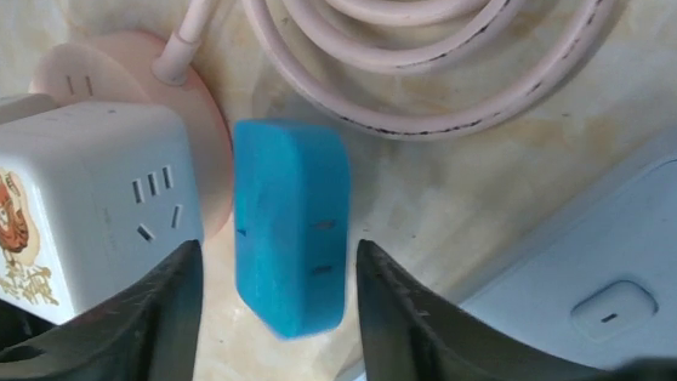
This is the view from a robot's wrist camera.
To get the white power strip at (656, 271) more centred, should the arm rotate the camera a bit left?
no
From the camera's viewpoint, on which side of the white power strip is the pink round socket not located: left or right?
right
A shout from the camera bounces off each object. Which of the pink round socket or the white power strip sends its echo back quicker?
the white power strip
If a pointer landed on the pink round socket when it was meant for the blue plug, which direction would correct it, left or right?
right
If a banner gradually covered the image from the bottom up, which of the pink round socket or the white power strip would be hidden first?
the white power strip
By the rule that equal-sized things look smaller with distance, which of two equal-sized objects at these positions would seem largest, the pink round socket or the white power strip?
the white power strip
